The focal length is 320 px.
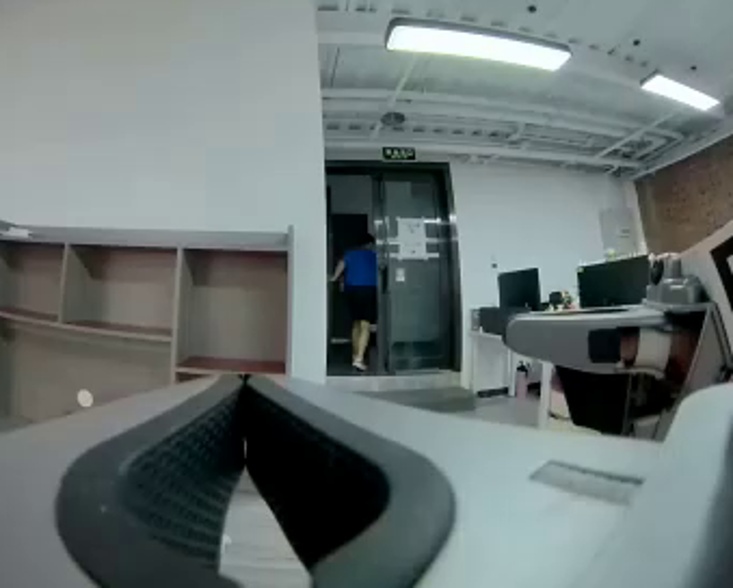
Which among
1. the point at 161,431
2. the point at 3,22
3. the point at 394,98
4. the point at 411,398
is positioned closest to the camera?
the point at 161,431

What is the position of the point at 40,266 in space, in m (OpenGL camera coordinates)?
(-0.897, 0.024, -0.614)

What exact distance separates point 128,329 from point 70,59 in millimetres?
1018

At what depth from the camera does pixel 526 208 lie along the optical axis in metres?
4.085

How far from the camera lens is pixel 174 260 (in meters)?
0.731

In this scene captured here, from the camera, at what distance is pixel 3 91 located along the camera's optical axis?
0.527 m

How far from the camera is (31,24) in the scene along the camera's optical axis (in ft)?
1.749

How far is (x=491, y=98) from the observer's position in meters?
2.776

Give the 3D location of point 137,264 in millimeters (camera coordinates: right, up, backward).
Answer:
(-584, 53, -703)

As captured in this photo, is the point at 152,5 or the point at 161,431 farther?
the point at 152,5

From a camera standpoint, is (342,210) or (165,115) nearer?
(165,115)

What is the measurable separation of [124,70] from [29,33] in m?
0.631

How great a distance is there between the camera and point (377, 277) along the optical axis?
3799mm

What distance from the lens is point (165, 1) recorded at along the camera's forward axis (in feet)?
2.298

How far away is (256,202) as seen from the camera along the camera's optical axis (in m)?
0.786

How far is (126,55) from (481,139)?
3.803 metres

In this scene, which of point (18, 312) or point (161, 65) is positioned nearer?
point (18, 312)

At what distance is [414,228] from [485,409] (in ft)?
6.783

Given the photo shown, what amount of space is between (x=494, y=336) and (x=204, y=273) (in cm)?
318.5

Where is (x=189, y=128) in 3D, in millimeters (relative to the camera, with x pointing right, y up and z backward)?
(-478, 462, -735)

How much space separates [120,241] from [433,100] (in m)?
2.769

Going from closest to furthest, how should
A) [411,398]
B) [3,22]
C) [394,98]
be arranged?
1. [3,22]
2. [394,98]
3. [411,398]

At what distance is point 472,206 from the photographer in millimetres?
3923
